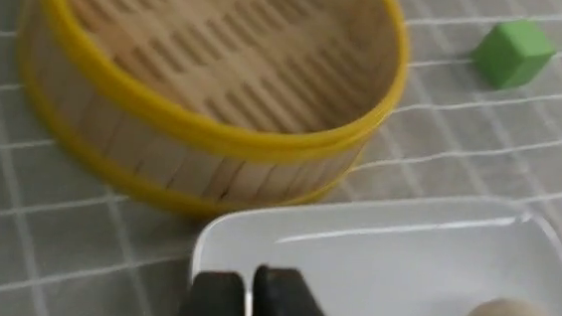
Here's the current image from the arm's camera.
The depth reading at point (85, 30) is 48 centimetres.
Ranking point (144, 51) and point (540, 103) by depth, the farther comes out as point (540, 103).
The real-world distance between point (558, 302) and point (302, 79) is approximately 19 centimetres.
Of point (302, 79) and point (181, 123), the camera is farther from point (302, 79).
